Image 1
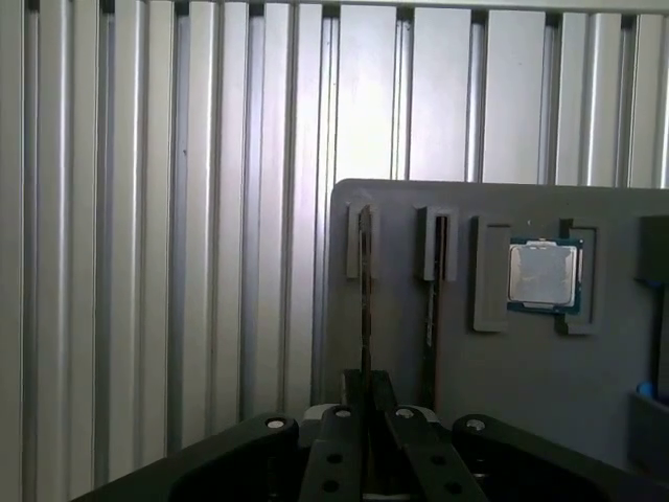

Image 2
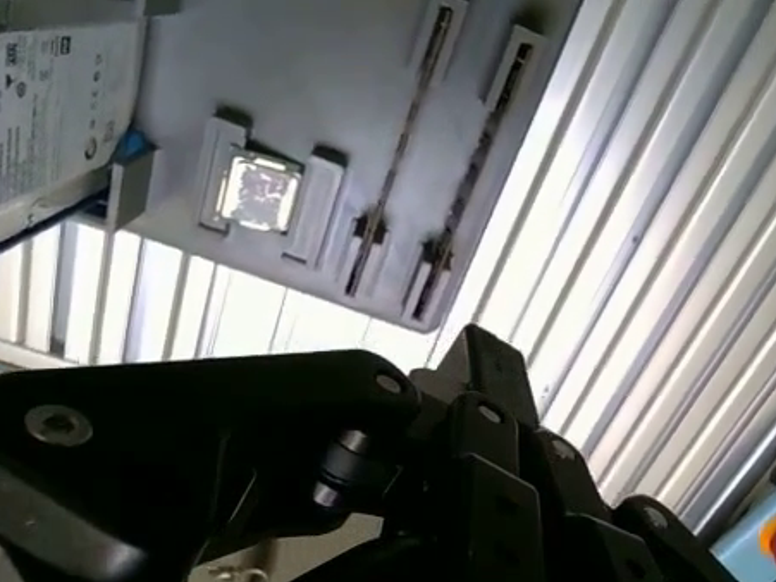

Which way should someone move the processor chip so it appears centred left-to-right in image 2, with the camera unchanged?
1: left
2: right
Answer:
2
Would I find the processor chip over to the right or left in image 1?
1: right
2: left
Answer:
1
